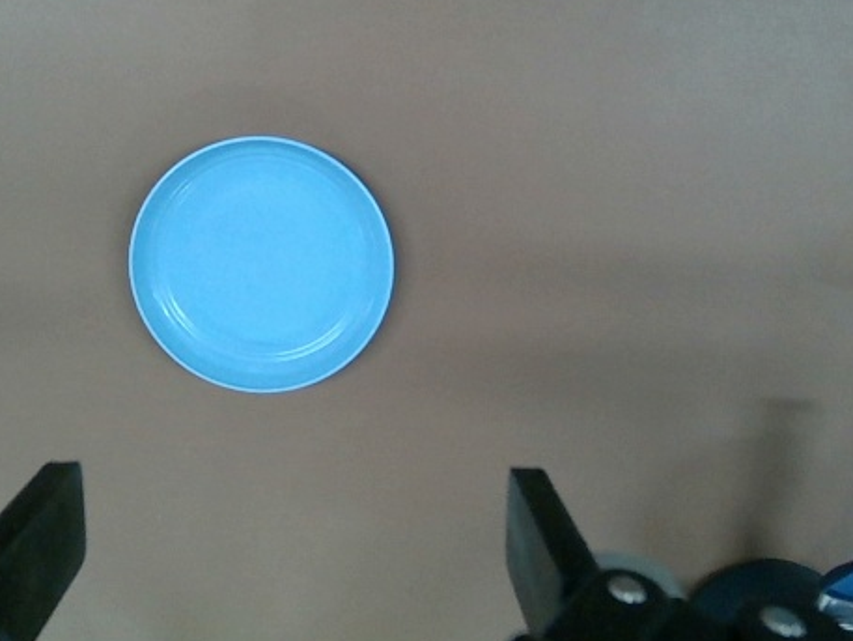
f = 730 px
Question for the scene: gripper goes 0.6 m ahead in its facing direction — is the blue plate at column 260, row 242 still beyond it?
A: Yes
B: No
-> B
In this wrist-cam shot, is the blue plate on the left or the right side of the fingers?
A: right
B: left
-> B
